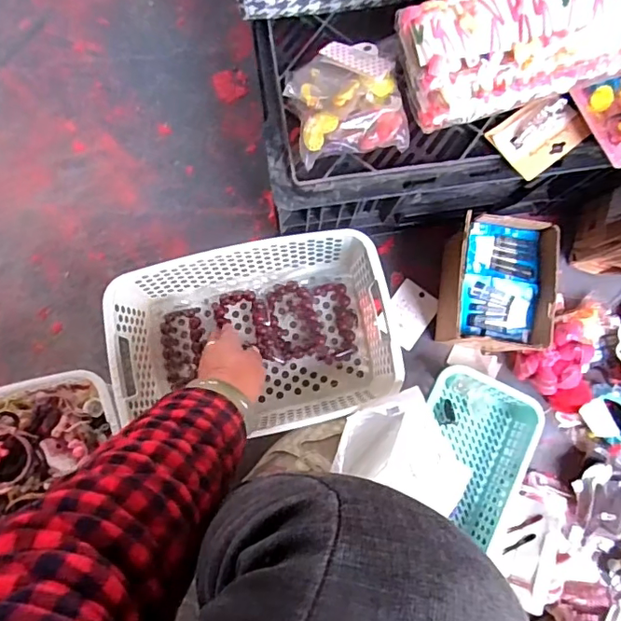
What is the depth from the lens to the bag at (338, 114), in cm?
45.1
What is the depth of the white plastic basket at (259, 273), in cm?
59.0
